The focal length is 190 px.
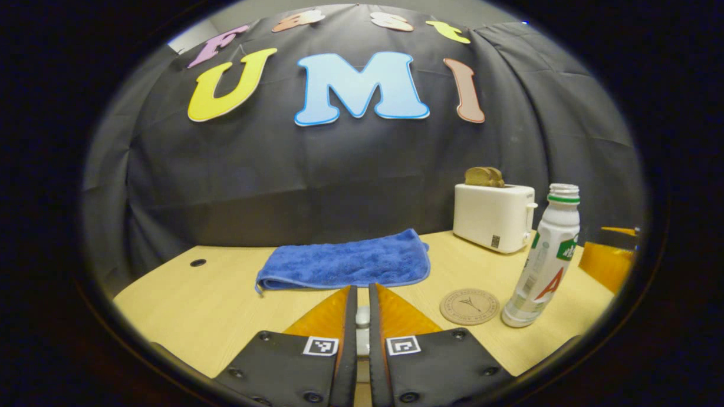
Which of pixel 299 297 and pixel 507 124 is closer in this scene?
pixel 299 297

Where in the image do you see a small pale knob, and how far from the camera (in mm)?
(363, 315), 90 mm

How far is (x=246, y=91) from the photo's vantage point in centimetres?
41.5

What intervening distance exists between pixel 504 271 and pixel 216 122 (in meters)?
0.926

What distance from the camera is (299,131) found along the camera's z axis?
0.493 m

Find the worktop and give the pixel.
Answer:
[217,306]

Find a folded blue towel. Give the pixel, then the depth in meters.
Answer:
[344,262], 0.377 meters

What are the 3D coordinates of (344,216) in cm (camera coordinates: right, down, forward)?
(-5.3, 4.3, 55.4)

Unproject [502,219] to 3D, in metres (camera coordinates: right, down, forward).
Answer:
(0.336, 0.043, 0.362)

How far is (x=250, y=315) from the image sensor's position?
22.4cm

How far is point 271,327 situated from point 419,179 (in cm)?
55.7

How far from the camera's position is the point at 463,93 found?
0.521 m

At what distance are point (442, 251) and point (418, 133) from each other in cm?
39.7

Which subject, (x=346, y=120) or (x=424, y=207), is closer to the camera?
(x=346, y=120)

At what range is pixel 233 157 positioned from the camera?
475 millimetres

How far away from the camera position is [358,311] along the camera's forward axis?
96 millimetres

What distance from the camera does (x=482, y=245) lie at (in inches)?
17.16

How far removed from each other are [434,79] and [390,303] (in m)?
0.740

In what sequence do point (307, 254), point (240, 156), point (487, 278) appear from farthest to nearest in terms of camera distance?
point (240, 156), point (307, 254), point (487, 278)

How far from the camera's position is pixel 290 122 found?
0.485 meters

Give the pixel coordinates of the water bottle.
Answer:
(545, 259)

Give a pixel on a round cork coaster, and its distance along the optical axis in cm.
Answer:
(470, 306), 21.5 cm
